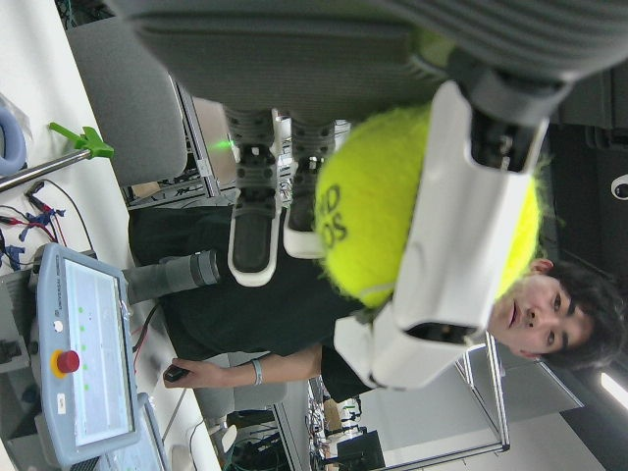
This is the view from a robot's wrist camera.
the yellow tennis ball at (378,211) depth value - 0.10 metres
camera-nearest of the point at (62,381) and the point at (21,187) - the point at (62,381)
point-to-point distance the yellow tennis ball at (378,211)–the point at (21,187) - 0.71 metres
line length the point at (499,212) to the point at (62,381) - 0.57 metres
true distance the point at (456,70) to the point at (32,321) - 0.56 metres
the point at (499,212) range from camera - 0.08 metres
